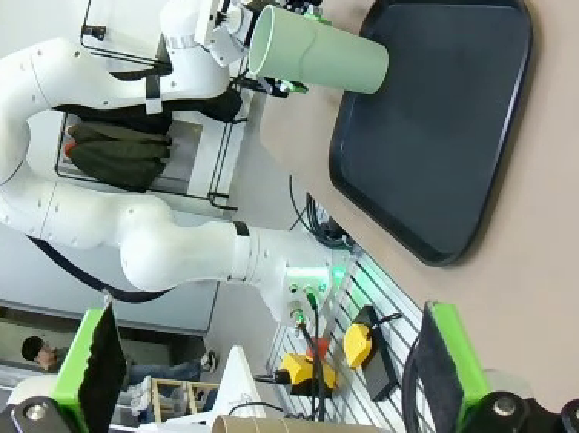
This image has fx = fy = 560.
The estimated width of the pale green cup near x=300, y=48 is 7 centimeters.
Seen from the camera, the black tray lies at a depth of 58 centimeters.
Measured along its longest side, the pale green cup near x=300, y=48 is about 17 centimeters.
